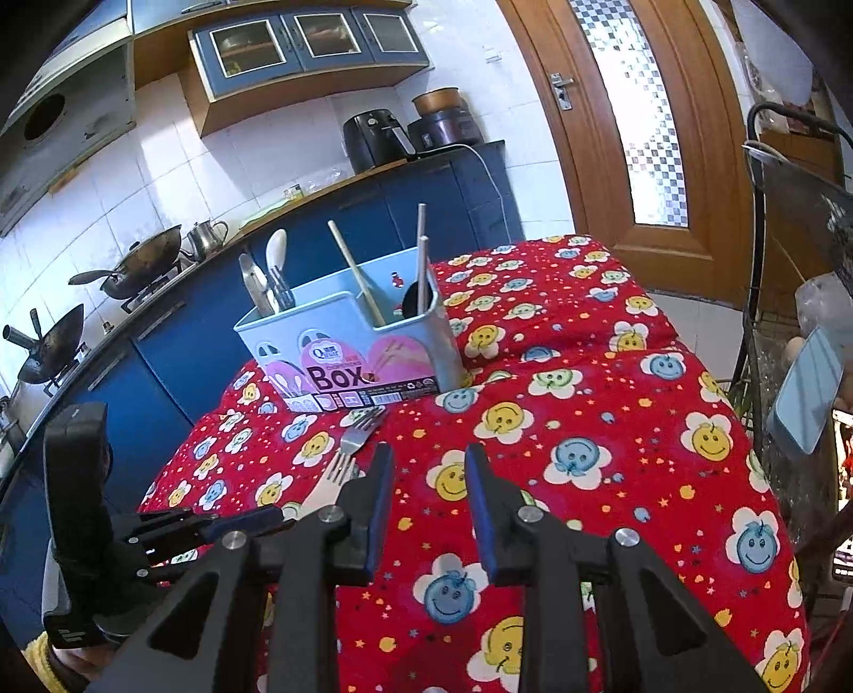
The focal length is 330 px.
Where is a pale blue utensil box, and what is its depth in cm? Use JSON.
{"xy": [321, 352], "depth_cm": 26.0}
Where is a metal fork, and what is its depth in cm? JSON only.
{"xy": [341, 467], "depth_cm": 22.9}
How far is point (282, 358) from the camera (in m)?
0.28
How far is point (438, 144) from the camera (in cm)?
120.7
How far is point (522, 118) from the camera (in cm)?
110.5
